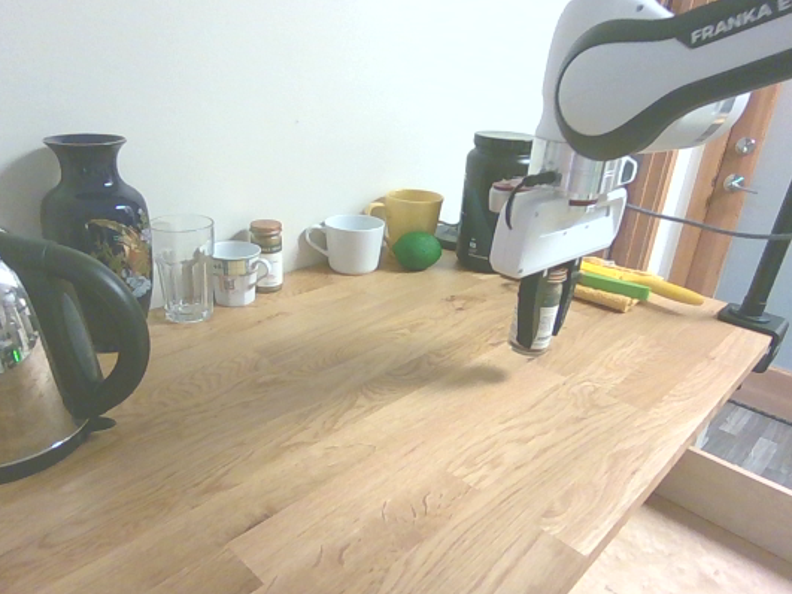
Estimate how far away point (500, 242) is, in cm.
57.3
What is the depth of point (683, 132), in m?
0.462
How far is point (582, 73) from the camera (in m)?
0.435
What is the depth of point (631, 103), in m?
0.418
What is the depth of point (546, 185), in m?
0.577
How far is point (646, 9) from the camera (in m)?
0.499
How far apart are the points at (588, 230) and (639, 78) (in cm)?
24.1
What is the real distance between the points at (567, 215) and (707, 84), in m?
0.221
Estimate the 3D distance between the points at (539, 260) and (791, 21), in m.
0.280
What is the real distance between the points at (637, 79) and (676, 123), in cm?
5.5
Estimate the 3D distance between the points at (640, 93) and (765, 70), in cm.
7.4
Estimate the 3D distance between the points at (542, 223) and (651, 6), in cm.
20.1
